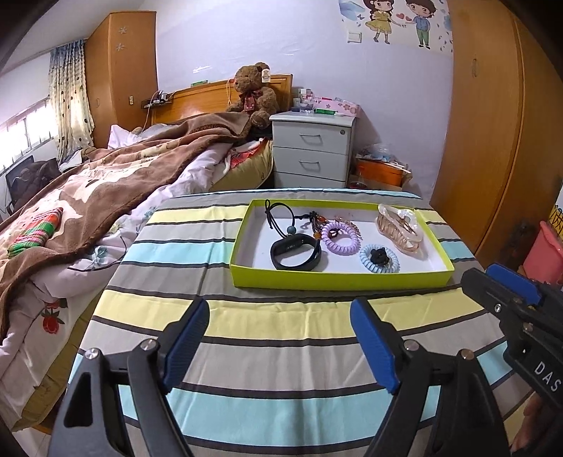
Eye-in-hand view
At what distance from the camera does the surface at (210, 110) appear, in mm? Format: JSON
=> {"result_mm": 1521}
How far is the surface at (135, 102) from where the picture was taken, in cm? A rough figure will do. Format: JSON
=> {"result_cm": 149}
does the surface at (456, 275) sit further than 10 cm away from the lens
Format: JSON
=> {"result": true}
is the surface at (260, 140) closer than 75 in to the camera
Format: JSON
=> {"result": true}
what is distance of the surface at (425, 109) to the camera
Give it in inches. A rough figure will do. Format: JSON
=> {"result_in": 40}
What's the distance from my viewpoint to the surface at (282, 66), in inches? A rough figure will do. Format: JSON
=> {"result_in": 48}
